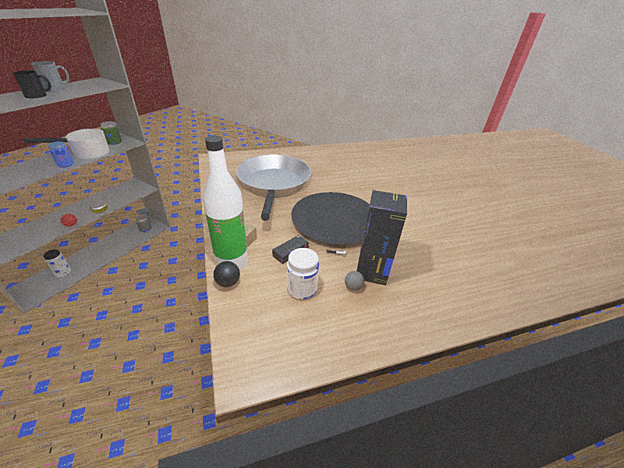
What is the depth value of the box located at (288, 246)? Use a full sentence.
The box located at (288, 246) is at a depth of 76 centimetres.
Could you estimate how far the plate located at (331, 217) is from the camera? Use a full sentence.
The camera's distance to the plate located at (331, 217) comes out to 90 centimetres.
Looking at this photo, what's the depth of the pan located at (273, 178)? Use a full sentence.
The range from the camera to the pan located at (273, 178) is 106 centimetres.
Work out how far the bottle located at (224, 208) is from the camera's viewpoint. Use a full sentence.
Relative to the camera, the bottle located at (224, 208) sits at a depth of 61 centimetres.
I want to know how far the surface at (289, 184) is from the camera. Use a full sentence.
Looking through the camera, the surface at (289, 184) is about 103 centimetres away.
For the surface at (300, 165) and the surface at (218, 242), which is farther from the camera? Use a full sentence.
When the surface at (300, 165) and the surface at (218, 242) are compared by camera distance, the farther is the surface at (300, 165).
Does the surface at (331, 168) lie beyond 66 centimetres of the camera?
yes
